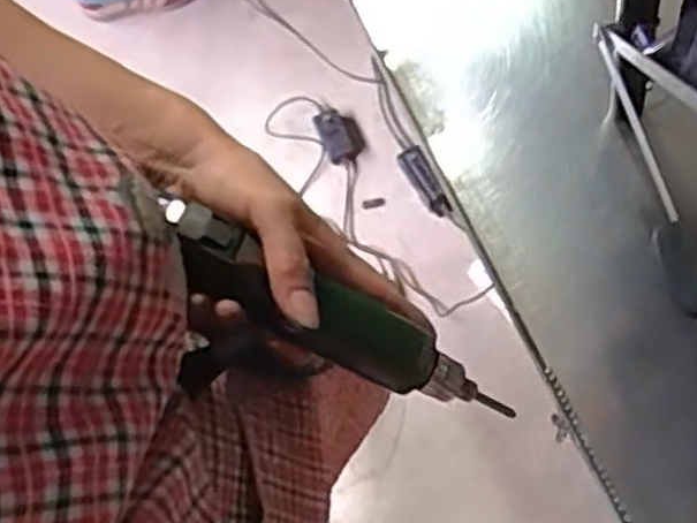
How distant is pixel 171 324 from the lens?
318 millimetres

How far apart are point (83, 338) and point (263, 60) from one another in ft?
4.60

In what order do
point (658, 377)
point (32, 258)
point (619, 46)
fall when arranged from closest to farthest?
point (32, 258) → point (619, 46) → point (658, 377)

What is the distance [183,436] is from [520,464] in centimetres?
104.9

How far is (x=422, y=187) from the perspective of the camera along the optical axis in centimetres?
148.7

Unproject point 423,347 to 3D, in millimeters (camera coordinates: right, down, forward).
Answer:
(43, 49, 480)

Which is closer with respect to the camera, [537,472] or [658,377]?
[658,377]

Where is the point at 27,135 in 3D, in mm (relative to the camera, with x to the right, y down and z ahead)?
(-98, -39, 282)

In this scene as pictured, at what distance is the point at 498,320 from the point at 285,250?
39.47 inches

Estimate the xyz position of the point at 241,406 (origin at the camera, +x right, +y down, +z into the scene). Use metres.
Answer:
(-0.053, 0.075, 0.454)

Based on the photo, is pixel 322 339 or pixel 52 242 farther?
pixel 322 339

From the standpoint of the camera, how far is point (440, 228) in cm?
147.6

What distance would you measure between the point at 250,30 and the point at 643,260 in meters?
1.10

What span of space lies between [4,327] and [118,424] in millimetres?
60

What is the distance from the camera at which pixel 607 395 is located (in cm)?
72.8

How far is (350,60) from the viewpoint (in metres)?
1.60

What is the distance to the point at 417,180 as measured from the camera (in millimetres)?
1492

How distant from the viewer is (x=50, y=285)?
0.849ft

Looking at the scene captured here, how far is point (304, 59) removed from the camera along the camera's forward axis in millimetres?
1619

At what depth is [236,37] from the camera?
1626 mm

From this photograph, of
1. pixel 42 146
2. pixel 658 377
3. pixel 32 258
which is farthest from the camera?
pixel 658 377

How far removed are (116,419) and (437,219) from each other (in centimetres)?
121.5

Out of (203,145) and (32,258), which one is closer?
(32,258)
